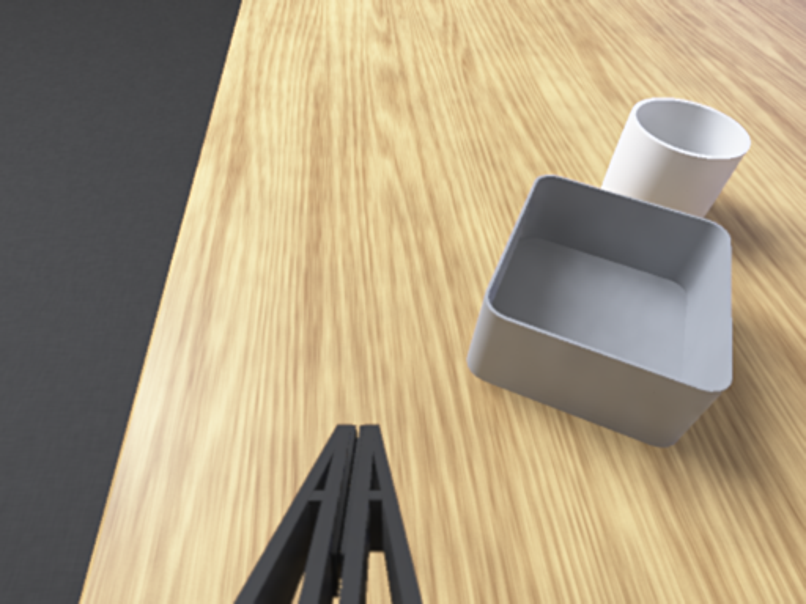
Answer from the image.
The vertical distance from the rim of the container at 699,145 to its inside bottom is 5.8 cm.
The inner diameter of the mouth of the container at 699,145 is 7.1 cm.
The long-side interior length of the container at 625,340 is 12.4 cm.
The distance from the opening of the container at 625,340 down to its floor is 4.8 cm.
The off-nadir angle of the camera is 43 deg.
